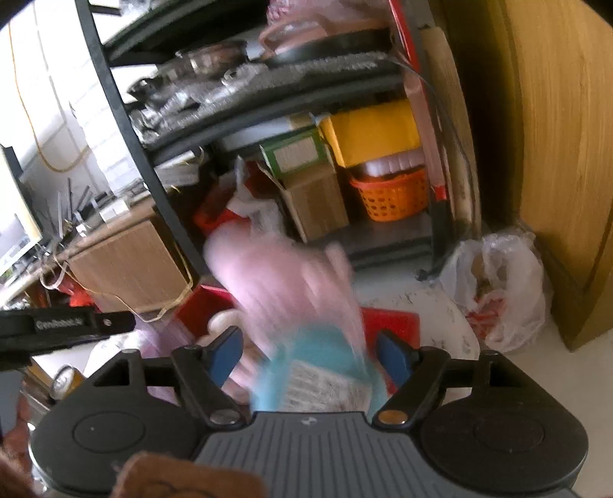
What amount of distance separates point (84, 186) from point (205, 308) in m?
0.98

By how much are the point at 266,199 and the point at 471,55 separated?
0.65 m

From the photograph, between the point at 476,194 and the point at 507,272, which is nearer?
the point at 507,272

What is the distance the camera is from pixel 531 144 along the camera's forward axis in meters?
0.42

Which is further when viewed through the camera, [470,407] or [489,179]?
[489,179]

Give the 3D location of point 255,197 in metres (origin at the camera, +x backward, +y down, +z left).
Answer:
(-0.669, -0.166, 0.127)

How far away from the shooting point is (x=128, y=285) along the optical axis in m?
0.68

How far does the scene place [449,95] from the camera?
39.6cm

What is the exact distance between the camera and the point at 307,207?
0.65 meters

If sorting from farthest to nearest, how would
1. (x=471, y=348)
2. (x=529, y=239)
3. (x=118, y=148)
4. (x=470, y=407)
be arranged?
(x=118, y=148) → (x=529, y=239) → (x=471, y=348) → (x=470, y=407)

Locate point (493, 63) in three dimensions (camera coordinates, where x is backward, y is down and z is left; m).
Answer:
(-0.414, -0.453, -0.412)

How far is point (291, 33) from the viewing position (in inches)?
13.64

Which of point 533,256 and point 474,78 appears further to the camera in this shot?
point 474,78

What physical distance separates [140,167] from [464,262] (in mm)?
669

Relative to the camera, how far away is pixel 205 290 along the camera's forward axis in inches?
14.26

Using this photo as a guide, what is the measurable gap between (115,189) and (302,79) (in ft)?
2.65

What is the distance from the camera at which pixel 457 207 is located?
54.8 centimetres

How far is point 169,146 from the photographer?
1.545 feet

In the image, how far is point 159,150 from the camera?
1.554ft

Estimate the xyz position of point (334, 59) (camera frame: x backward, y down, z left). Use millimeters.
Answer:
(-368, -331, -41)

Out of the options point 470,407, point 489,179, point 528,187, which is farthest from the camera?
point 489,179

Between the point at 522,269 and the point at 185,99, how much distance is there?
2.126ft

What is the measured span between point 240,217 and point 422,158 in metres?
0.45
